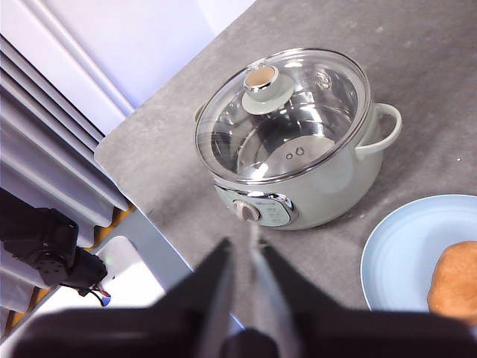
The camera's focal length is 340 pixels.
- the closed steamer at column 336, row 180 width: 0.243 m.
